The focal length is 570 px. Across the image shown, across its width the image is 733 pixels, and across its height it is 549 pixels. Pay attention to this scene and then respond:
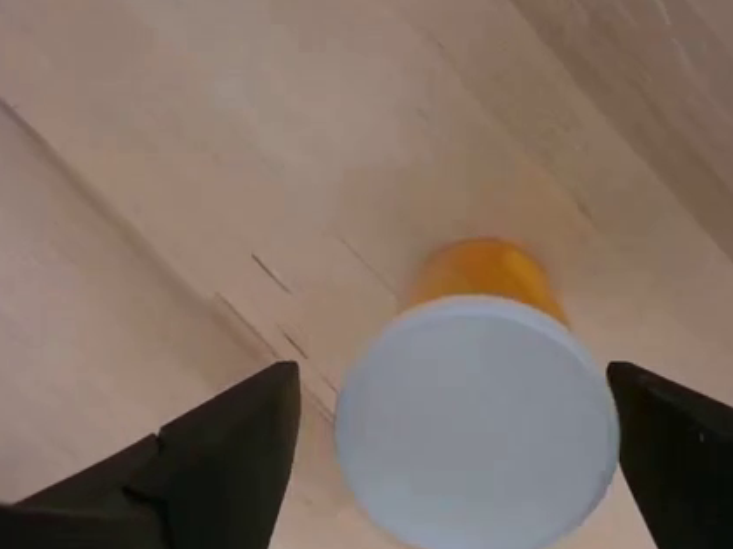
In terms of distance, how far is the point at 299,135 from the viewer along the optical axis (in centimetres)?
14.8

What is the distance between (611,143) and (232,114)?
3.74 inches

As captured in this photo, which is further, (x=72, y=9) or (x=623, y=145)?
(x=72, y=9)

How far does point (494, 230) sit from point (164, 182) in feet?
0.30

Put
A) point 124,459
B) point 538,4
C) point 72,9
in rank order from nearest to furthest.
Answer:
point 124,459 → point 538,4 → point 72,9

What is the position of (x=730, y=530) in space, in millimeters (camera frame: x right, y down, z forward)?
(47, 33, 68)

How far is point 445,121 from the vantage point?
0.14 meters

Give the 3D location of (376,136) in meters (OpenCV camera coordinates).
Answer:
(0.003, -0.035, 0.143)

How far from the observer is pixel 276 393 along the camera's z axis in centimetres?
9.1

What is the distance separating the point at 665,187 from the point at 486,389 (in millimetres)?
81

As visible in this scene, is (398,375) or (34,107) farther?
(34,107)

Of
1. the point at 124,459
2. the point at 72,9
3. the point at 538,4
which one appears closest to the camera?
the point at 124,459

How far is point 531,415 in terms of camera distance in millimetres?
84

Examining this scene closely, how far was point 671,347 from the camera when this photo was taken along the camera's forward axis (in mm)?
140

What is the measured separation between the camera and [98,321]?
17.7cm

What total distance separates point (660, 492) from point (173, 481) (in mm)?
71

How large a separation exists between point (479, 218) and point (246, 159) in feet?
0.21

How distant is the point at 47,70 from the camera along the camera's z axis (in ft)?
0.52

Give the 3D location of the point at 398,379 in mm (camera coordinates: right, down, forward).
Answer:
(5, 16, 86)

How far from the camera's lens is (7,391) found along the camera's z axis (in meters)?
0.19

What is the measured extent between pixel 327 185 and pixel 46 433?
0.428ft

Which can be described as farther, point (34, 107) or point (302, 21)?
point (34, 107)

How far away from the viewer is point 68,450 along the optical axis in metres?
0.19
